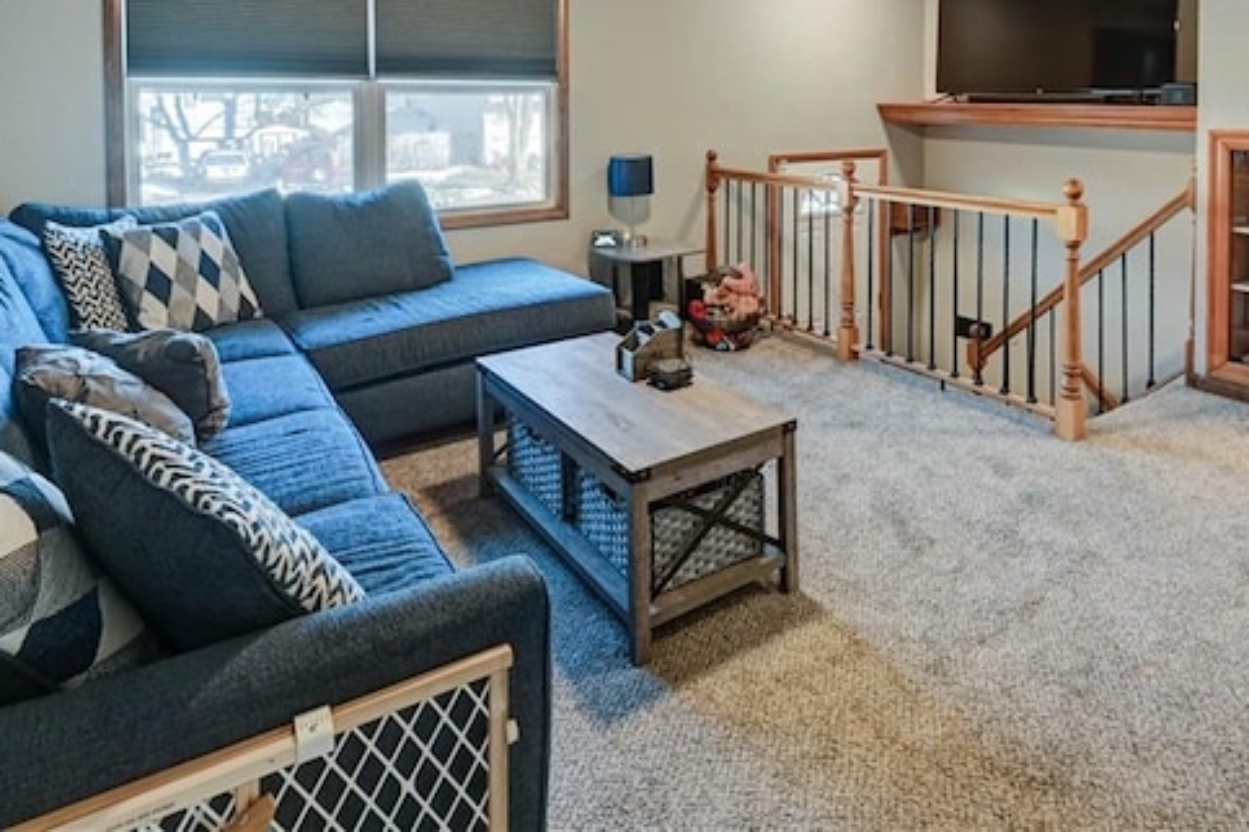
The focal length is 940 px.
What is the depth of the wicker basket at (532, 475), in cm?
280.9
